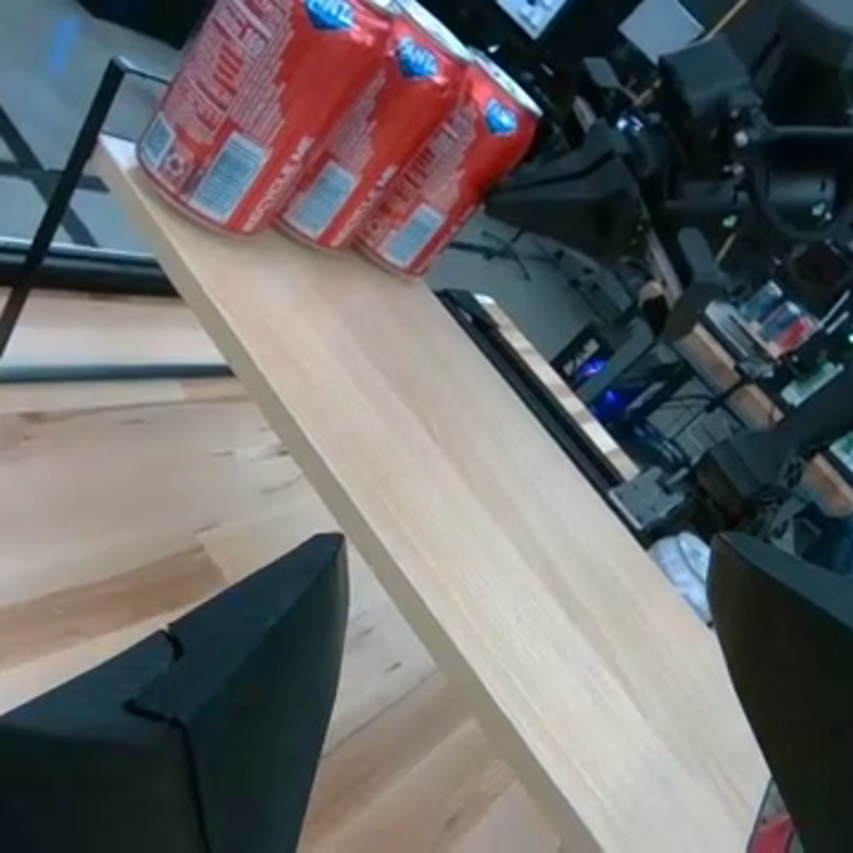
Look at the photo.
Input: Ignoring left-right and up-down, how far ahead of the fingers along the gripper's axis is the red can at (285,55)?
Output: approx. 22.1 cm
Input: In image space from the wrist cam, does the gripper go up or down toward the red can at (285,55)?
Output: up
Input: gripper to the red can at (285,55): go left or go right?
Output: left
